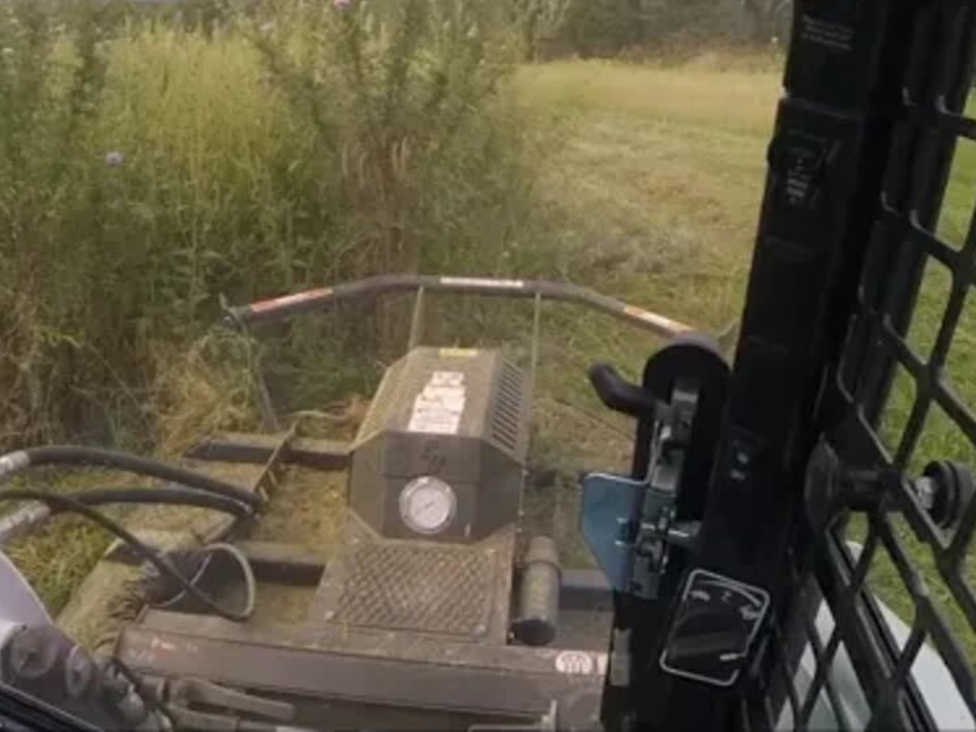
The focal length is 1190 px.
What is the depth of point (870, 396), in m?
2.046
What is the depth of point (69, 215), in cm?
289.0
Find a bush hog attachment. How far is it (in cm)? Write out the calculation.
Location: (412, 552)
Edges: (332, 727), (533, 286)
Apparent size = √((533 − 332)² + (727 − 286)²) = 485 px
Actual size ≈ 104.3 cm
Depth = focal length × actual size ÷ apparent size = 1190 × 104.3 ÷ 485 = 255.9 cm
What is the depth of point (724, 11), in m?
2.352
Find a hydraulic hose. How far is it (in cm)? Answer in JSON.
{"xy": [90, 458], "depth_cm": 262.3}
